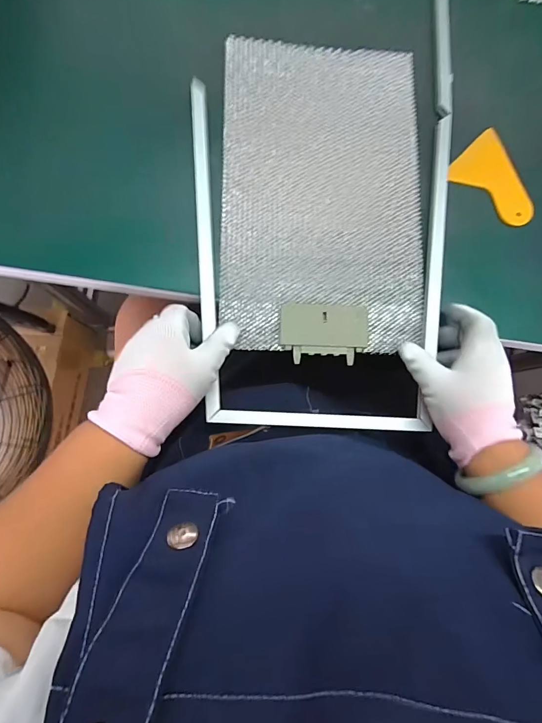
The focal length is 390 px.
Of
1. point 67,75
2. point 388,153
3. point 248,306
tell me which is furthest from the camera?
point 67,75

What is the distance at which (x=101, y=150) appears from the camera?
1.646 ft

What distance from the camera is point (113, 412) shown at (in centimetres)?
29.4

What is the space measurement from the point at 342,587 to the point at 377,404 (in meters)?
0.295

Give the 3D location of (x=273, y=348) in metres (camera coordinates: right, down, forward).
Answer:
(0.003, -0.012, 0.375)

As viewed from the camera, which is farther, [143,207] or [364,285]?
[143,207]

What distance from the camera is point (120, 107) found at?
50.0 centimetres

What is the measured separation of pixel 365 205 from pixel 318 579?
35.7cm

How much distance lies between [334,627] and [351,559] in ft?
0.110

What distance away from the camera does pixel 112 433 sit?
28.6 cm

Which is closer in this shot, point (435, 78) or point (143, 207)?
point (435, 78)

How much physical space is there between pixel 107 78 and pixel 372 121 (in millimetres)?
324

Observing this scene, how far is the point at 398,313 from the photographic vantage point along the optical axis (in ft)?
1.283

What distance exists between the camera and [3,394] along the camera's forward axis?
685mm

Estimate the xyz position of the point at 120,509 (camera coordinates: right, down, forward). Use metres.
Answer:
(-0.074, 0.073, 0.193)

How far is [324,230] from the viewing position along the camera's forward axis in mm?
400

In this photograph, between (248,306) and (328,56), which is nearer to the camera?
(248,306)

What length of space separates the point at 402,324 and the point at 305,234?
13.3 cm

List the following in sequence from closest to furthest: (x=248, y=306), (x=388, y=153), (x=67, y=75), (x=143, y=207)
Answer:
1. (x=248, y=306)
2. (x=388, y=153)
3. (x=67, y=75)
4. (x=143, y=207)

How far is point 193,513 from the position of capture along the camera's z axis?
0.191m

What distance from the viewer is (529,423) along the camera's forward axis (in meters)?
0.554

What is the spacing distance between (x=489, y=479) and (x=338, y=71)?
0.436 meters

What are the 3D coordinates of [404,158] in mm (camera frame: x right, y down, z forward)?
(141, -213, 415)
